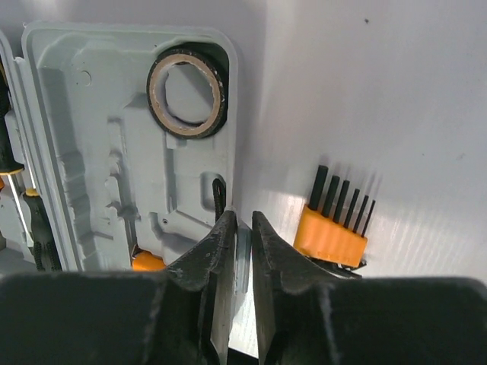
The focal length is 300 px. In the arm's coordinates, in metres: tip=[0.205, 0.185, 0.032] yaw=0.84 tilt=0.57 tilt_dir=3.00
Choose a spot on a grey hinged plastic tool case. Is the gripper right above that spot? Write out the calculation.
Grey hinged plastic tool case: at (122, 184)
Where the gripper would land: (256, 195)
Offset right in the image: about -0.085 m
Offset up in the image: about -0.002 m
Image right, in the arm's axes = (cos(yaw), sin(yaw)) = (cos(0.84), sin(0.84)) = (0.667, 0.745)
Image up, in the arm's axes = (-sin(yaw), cos(yaw)) = (-0.745, 0.667)
Move = offset right * image right + offset up * image up = -0.085 * (0.667, 0.745) + (-0.002) * (-0.745, 0.667) = (-0.055, -0.065) m
Target = tip + move = (0.205, 0.185) + (-0.055, -0.065) = (0.150, 0.120) m
Distance to move = sqrt((-0.055)^2 + (-0.065)^2) = 0.085 m
Lined up (within 0.02 m)? 0.085 >= 0.02, so no
